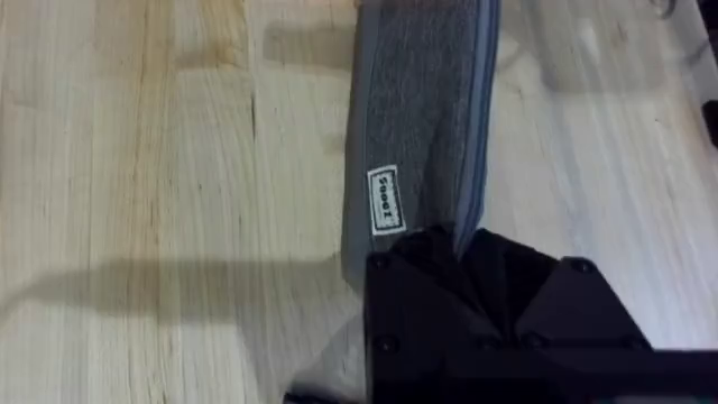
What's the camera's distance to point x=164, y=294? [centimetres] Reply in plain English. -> Point x=164, y=294 sits 22.6 centimetres from the camera.
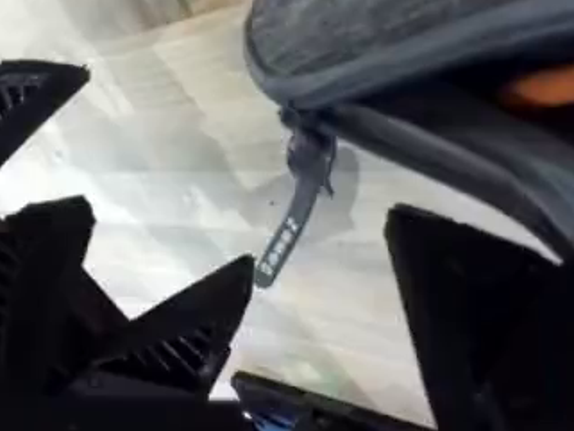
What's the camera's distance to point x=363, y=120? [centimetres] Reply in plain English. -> Point x=363, y=120 sits 17.0 centimetres from the camera.
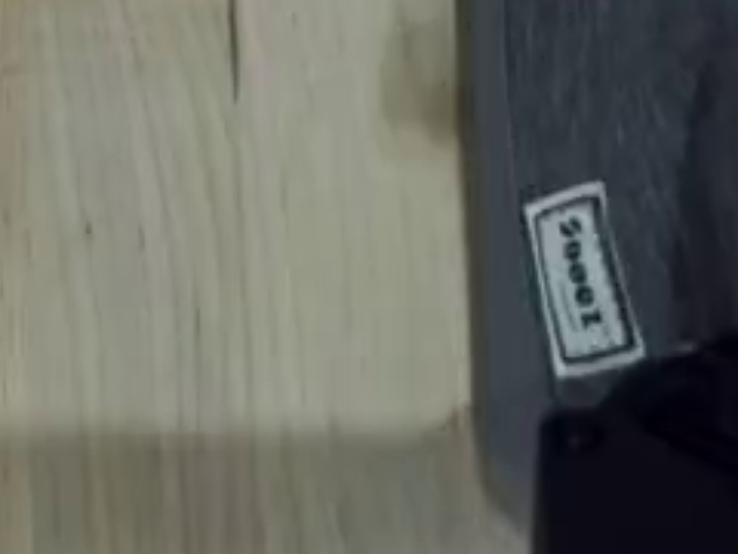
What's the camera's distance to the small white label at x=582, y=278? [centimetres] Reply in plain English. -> The small white label at x=582, y=278 sits 22.7 centimetres from the camera.
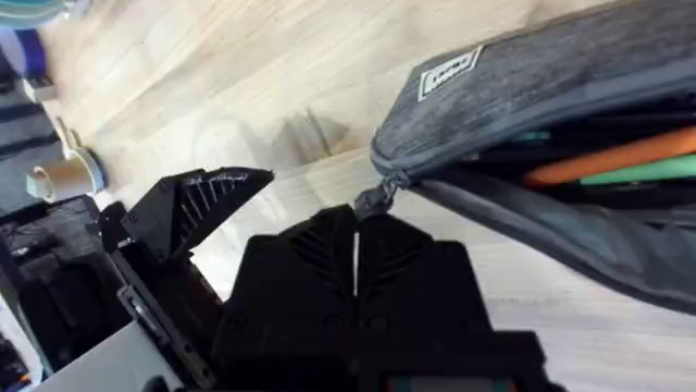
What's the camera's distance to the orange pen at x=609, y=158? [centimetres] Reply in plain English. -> The orange pen at x=609, y=158 sits 16.3 centimetres from the camera.
